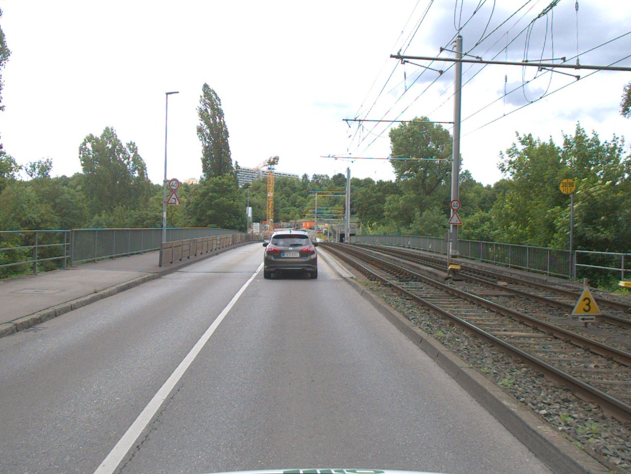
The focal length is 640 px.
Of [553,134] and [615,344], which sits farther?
[553,134]

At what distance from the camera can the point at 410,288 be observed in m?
18.3

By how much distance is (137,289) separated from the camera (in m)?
16.6

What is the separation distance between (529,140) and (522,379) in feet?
79.2

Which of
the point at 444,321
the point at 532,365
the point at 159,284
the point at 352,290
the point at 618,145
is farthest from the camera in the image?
the point at 618,145

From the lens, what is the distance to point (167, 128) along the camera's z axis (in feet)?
116

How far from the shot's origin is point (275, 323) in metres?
10.8

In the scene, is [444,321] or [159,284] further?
[159,284]

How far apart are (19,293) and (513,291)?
12.5 metres

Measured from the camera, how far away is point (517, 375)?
23.5ft

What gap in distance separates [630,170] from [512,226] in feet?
23.0

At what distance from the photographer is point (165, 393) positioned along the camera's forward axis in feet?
20.1

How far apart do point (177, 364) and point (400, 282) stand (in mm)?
13555

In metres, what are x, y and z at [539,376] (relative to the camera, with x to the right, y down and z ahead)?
(2.56, 1.51, 7.35)

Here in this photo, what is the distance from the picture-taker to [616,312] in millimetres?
14143

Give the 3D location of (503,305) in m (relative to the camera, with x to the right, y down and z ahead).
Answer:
(3.94, 1.38, 13.51)

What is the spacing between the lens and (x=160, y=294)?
1558 cm

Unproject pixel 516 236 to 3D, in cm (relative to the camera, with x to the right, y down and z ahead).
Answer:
(894, -5, 2849)

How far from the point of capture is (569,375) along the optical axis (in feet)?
23.0

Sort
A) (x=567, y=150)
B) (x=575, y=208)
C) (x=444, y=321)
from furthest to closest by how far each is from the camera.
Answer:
(x=567, y=150) > (x=575, y=208) > (x=444, y=321)

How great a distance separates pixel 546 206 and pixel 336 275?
10353 millimetres

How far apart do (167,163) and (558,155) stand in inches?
801

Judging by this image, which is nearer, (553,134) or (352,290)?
(352,290)
